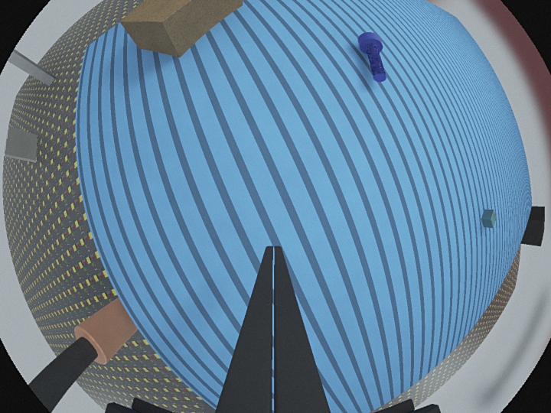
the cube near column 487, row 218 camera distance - 21.8cm
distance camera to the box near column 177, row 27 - 13.8cm
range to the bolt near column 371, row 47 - 18.4cm
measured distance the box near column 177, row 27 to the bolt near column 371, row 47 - 26.9cm
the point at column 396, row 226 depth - 21.3cm
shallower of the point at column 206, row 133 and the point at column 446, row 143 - the point at column 206, row 133
